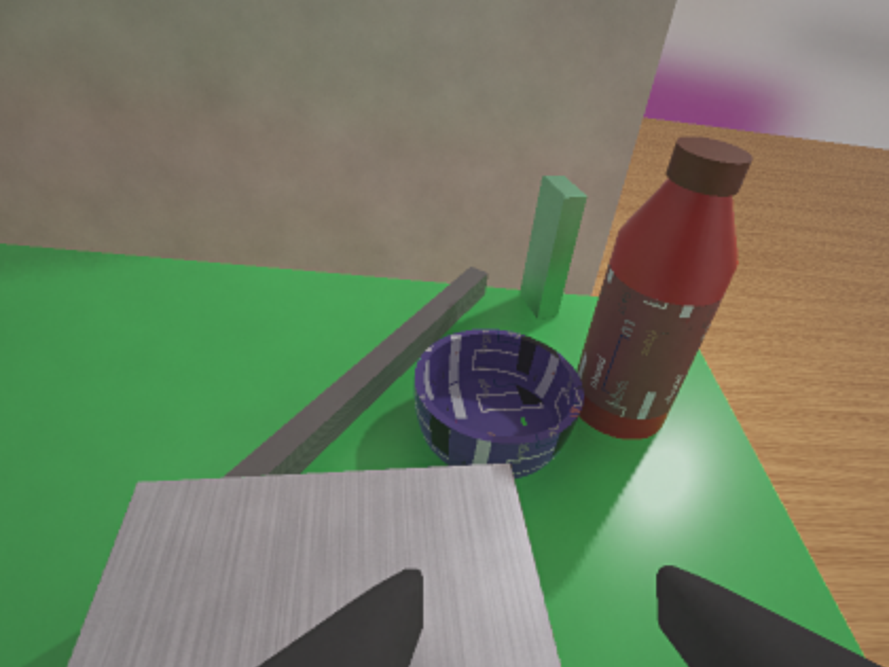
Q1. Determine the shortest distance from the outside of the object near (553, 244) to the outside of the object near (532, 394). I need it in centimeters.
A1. 6.2

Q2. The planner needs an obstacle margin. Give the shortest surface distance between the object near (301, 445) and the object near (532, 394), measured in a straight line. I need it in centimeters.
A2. 1.8

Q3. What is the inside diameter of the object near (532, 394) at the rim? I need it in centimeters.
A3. 7.3

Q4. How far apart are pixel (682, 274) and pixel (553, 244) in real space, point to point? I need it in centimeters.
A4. 11.4

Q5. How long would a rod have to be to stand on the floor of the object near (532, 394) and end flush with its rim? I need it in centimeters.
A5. 2.8

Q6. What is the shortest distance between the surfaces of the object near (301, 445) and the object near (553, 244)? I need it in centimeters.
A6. 2.4

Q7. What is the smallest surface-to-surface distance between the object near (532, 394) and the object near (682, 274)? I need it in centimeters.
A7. 0.7

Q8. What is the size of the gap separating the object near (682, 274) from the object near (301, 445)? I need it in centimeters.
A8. 8.3

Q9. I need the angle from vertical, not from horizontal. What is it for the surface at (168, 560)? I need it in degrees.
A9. 90

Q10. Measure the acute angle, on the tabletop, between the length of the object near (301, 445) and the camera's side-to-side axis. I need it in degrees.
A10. 60

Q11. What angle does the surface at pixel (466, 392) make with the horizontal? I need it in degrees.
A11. 1

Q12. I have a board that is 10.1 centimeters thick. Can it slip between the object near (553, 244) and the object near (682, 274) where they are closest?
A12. nope

